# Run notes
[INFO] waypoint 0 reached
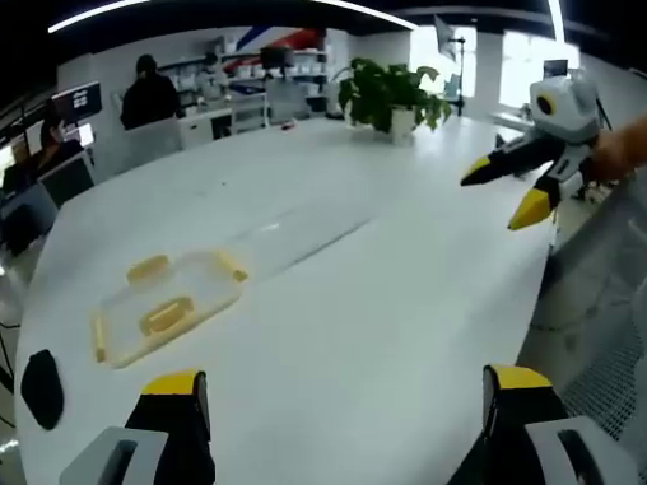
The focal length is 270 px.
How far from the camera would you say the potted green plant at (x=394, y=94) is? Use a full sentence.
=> Seen from the camera, the potted green plant at (x=394, y=94) lies at a depth of 71.0cm.
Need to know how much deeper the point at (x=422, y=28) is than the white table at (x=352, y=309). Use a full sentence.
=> The point at (x=422, y=28) is farther from the camera than the white table at (x=352, y=309) by 390.5cm.
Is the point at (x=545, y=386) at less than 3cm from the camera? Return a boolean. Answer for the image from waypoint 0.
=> false
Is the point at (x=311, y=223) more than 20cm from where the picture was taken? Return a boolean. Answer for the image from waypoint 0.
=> true
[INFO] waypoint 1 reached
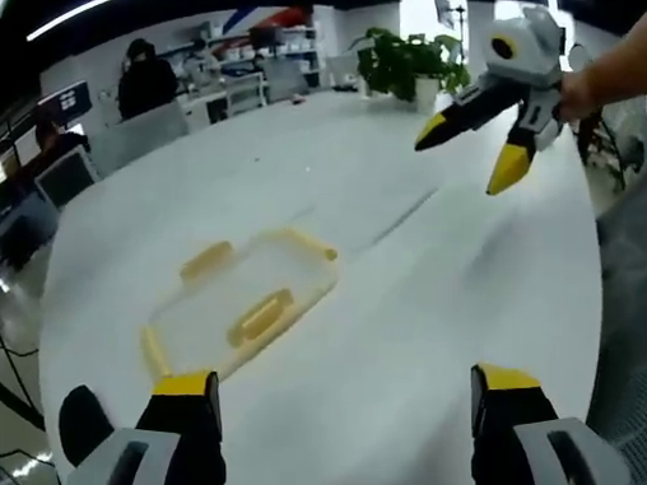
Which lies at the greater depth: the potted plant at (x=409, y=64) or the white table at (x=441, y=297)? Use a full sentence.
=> Out of the potted plant at (x=409, y=64) and the white table at (x=441, y=297), the one further from the camera is the potted plant.
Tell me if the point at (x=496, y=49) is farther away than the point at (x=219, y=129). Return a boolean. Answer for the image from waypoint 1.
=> false
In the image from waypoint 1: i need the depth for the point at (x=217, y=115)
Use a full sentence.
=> The depth of the point at (x=217, y=115) is 252.5cm.
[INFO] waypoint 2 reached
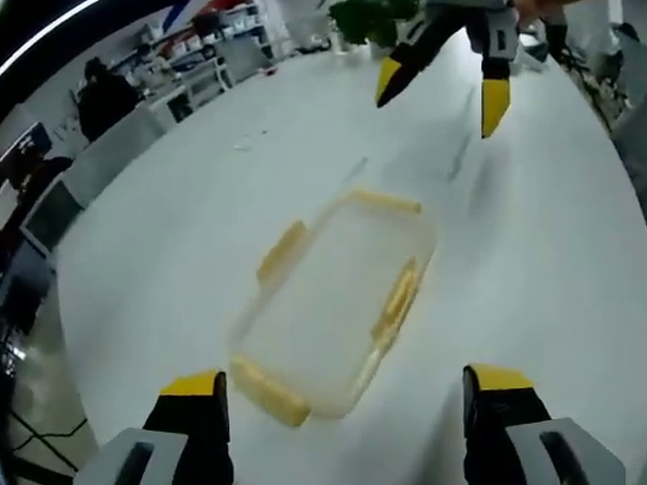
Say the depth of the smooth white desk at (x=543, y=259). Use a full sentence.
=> The picture puts the smooth white desk at (x=543, y=259) at a depth of 16.5cm.
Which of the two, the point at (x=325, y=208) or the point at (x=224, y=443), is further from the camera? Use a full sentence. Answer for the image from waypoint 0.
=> Comparing the point at (x=325, y=208) with the point at (x=224, y=443), the object at greater depth is the point at (x=325, y=208).
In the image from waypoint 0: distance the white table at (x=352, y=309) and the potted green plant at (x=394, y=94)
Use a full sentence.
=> A string stretched from the white table at (x=352, y=309) to the potted green plant at (x=394, y=94) would measure 71.0cm.
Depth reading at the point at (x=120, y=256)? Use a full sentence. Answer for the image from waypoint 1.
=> The estimated depth of the point at (x=120, y=256) from the camera is 31.3cm.
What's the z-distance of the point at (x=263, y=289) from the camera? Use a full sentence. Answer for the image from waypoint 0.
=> In camera coordinates, the point at (x=263, y=289) has a depth of 28.0cm.
